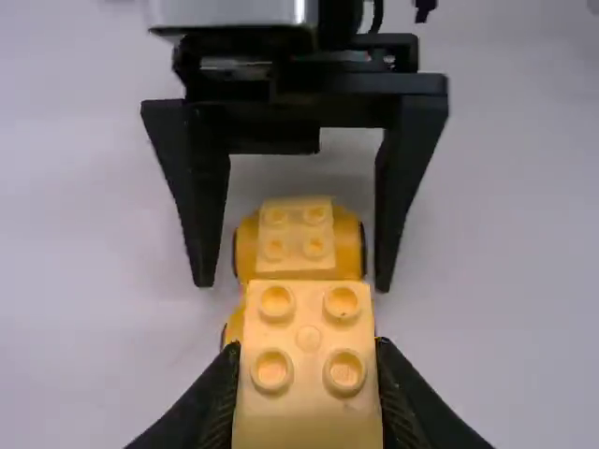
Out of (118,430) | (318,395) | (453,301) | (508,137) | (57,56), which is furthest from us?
(57,56)

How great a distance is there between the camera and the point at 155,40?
0.34m

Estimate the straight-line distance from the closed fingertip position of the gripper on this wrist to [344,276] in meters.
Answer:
0.06

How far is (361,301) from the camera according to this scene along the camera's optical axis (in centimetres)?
9.1

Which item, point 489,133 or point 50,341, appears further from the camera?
point 489,133

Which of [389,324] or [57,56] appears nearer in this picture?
[389,324]

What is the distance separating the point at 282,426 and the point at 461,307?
123mm

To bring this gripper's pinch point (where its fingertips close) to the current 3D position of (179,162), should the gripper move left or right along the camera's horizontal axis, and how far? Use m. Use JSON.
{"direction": "left", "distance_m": 0.052}

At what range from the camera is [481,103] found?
0.26m

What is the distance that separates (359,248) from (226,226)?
0.284ft

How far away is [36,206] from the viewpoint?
22.6 cm

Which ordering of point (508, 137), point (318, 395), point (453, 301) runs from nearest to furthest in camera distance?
point (318, 395) → point (453, 301) → point (508, 137)

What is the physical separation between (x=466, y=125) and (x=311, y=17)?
0.18 meters

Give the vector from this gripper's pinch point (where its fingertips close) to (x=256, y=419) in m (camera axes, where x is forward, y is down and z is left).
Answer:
(-0.017, 0.006, 0.011)

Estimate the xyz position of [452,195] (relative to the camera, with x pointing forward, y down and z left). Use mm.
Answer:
(211, -19, -84)

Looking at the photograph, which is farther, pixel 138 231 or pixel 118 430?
pixel 138 231

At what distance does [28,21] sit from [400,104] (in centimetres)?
44.3

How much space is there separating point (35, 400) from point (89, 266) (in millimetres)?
68

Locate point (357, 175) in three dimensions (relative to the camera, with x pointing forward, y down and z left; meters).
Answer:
(0.225, -0.032, -0.030)

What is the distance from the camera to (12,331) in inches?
7.02

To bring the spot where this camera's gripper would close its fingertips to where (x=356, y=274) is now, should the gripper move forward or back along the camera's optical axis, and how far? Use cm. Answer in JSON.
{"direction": "forward", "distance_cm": 5.8}

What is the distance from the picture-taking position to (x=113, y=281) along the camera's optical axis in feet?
0.63

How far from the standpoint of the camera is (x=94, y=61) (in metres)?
0.33

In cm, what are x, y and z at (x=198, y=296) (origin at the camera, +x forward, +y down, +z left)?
(18.3, 3.5, 5.5)

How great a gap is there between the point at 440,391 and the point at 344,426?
0.300 feet

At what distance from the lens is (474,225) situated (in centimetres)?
19.8

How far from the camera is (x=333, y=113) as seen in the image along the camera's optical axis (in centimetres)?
15.8
